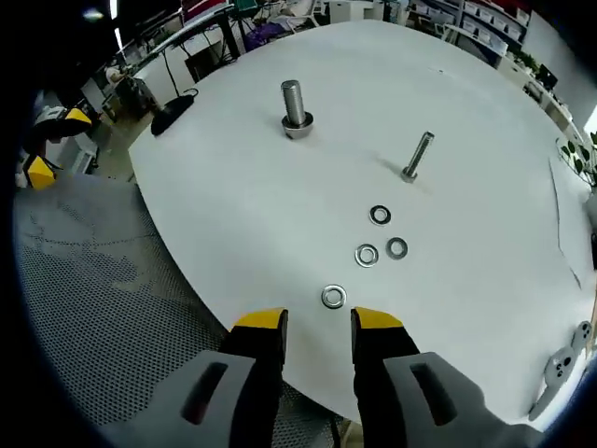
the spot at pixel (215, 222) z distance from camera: 18.2cm.
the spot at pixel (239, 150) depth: 21.6cm.
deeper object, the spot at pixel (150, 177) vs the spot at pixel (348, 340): The spot at pixel (150, 177).
